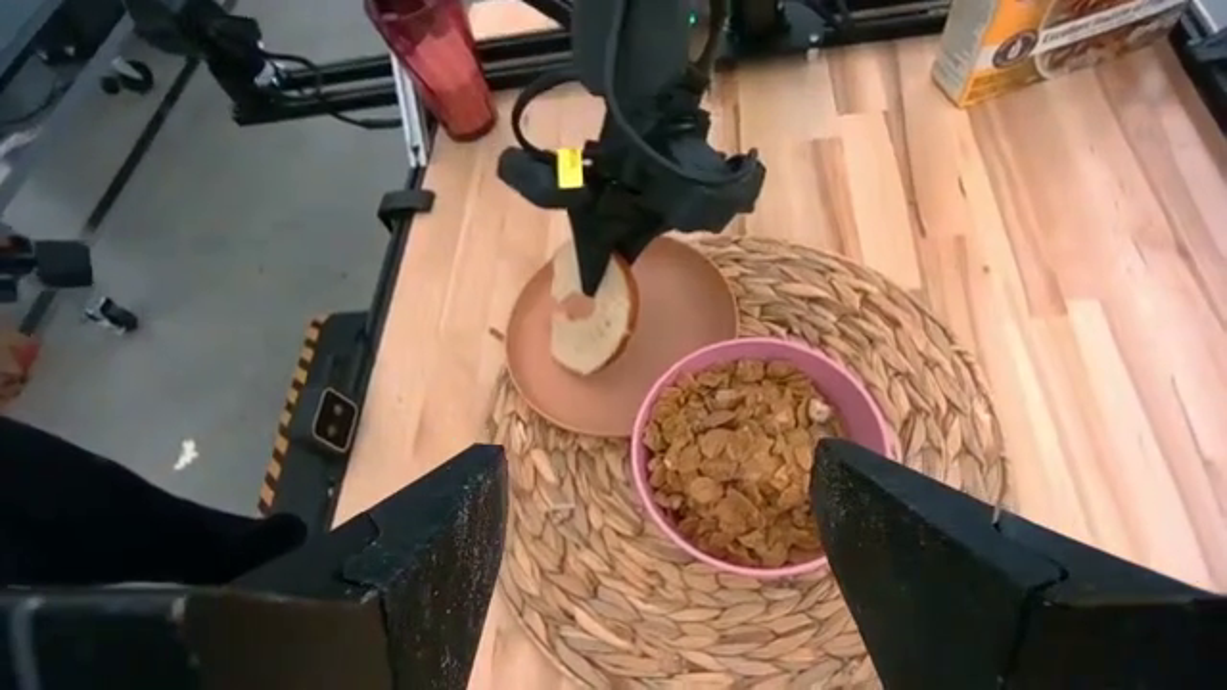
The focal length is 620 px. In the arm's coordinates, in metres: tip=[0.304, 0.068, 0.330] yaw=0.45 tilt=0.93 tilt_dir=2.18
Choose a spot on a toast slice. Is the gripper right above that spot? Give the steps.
Toast slice: at (591, 326)
Where the gripper would land: (732, 653)
Gap right in the picture ≈ -0.083 m
Gap up in the picture ≈ 0.224 m
Picture right, in the arm's axes = (cos(yaw), sin(yaw)) = (cos(0.45), sin(0.45)) = (0.900, 0.435)
Picture up, in the arm's axes = (-sin(yaw), cos(yaw)) = (-0.435, 0.900)
Move = gap right × picture right + gap up × picture up = -0.083 × (0.900, 0.435) + 0.224 × (-0.435, 0.900) = (-0.172, 0.165) m
Target = tip + move = (0.304, 0.068) + (-0.172, 0.165) = (0.132, 0.233) m
Distance to move = √((-0.172)² + 0.165²) = 0.238 m
Lined up (within 0.02 m)? 0.238 ≥ 0.02, so no
